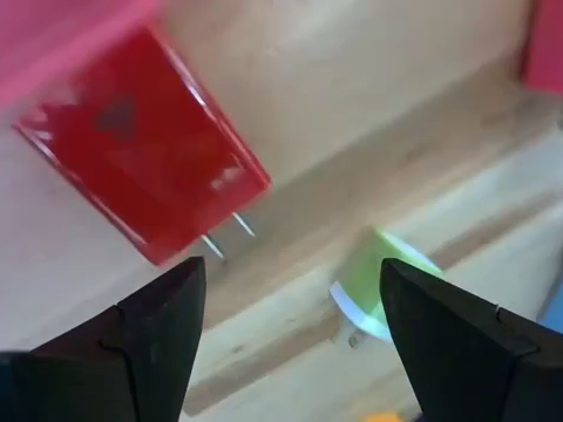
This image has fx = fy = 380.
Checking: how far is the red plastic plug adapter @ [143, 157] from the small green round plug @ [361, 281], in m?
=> about 0.099 m
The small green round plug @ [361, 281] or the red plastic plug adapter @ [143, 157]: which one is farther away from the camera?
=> the small green round plug
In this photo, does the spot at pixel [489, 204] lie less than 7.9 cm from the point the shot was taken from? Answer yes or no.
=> no
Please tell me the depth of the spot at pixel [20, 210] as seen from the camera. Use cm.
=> about 12.0 cm
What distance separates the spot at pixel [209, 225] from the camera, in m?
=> about 0.115 m
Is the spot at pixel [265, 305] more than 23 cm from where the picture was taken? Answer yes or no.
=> no
